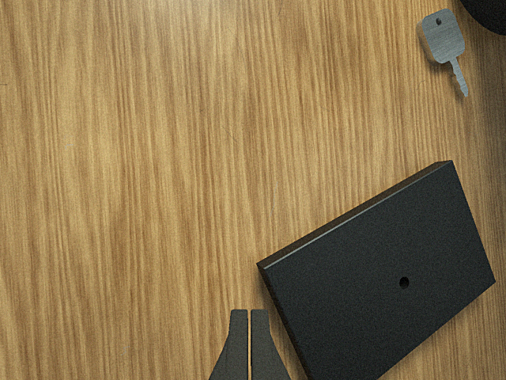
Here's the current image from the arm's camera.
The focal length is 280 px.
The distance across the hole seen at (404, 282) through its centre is 6 millimetres.
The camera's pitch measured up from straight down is 18°.
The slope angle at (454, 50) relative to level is 0°.
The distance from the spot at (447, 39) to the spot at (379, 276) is 132 millimetres.
